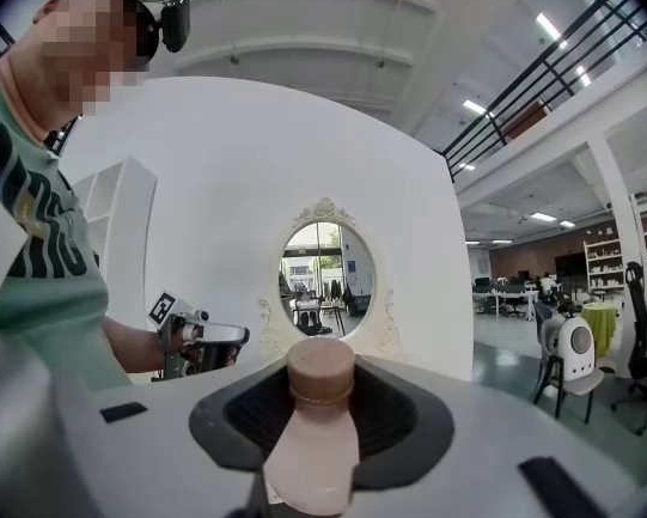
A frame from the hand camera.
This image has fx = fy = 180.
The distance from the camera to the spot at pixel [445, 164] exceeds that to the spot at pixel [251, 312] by 33 centimetres.
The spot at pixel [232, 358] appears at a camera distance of 24 centimetres.
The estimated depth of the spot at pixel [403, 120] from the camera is 378 centimetres.
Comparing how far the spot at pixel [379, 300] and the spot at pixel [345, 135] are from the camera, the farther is the spot at pixel [345, 135].
